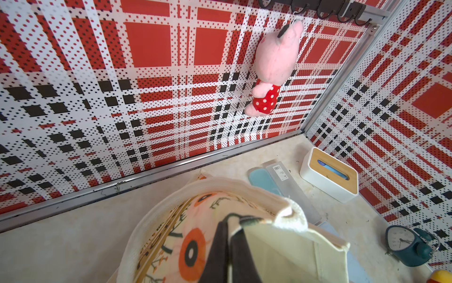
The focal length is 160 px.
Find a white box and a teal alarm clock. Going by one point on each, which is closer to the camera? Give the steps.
White box: at (341, 188), depth ≈ 53.4 cm
Teal alarm clock: at (407, 245), depth ≈ 44.8 cm
Comparison: 44.8 < 53.4
Closer: teal alarm clock
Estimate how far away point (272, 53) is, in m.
0.314
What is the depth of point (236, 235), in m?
0.080
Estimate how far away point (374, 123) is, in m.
0.592
